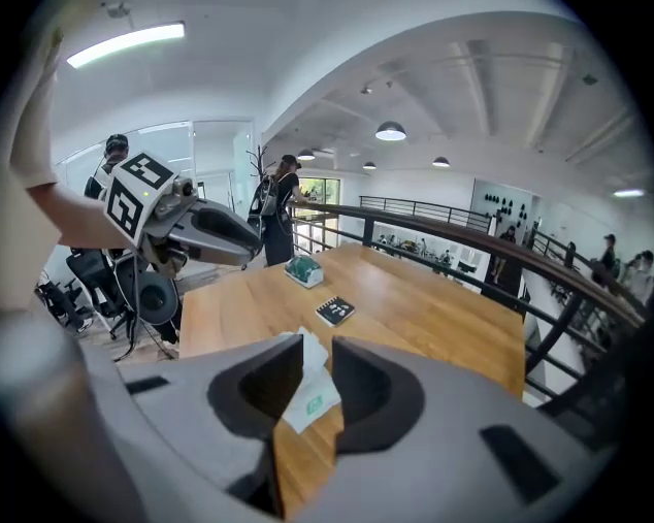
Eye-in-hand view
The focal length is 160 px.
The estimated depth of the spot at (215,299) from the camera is 46 centimetres.
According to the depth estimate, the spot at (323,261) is 74 centimetres from the camera.
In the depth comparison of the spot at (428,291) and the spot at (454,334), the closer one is the spot at (454,334).
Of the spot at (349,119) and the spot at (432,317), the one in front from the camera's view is the spot at (432,317).
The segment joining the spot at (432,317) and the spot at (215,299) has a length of 71 centimetres.
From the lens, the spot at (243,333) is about 36 centimetres away.
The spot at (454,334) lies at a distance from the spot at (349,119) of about 608 centimetres.
